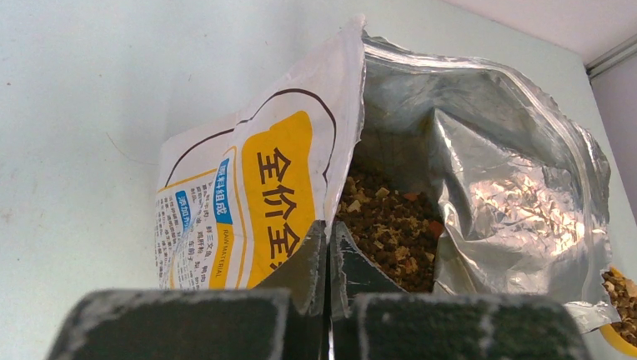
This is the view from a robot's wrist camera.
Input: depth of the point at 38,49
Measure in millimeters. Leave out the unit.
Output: 371
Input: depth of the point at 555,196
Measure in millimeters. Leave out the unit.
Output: 205
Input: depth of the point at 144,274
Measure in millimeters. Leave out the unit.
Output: 334
